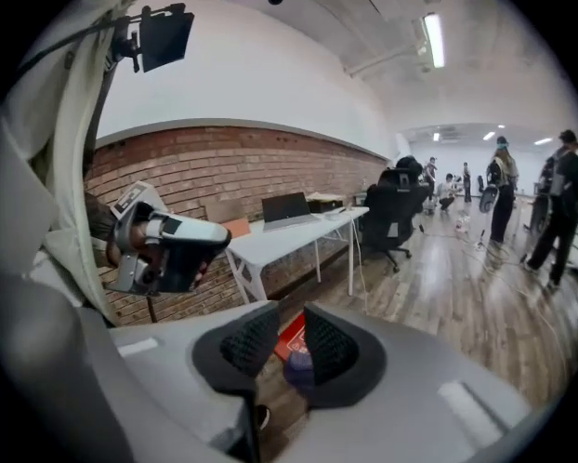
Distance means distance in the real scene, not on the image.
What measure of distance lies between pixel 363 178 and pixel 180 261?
253.9 cm

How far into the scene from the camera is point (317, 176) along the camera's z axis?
4.517 feet

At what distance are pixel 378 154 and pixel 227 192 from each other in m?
2.779

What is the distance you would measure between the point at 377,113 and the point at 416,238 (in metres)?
2.640

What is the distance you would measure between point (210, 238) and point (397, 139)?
14.878ft

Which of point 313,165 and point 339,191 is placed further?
point 339,191

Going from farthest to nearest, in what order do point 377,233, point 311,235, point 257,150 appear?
point 377,233 > point 257,150 > point 311,235

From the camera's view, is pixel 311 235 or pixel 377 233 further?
pixel 377 233

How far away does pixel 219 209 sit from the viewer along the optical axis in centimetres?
65.6

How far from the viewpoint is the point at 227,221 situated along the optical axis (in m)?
0.680

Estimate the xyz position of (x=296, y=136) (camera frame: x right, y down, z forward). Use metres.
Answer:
(0.072, -0.888, 1.164)

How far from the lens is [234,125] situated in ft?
2.580

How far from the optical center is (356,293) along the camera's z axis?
111.0cm

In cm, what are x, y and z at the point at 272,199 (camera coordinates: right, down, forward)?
(-10.9, -21.6, 92.7)

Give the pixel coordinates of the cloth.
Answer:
(298, 364)

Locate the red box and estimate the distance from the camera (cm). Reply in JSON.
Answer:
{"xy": [292, 336], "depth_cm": 34.9}

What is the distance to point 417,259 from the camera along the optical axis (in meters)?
1.289

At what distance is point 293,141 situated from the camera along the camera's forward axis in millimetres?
1147

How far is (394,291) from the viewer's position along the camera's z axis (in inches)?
39.18
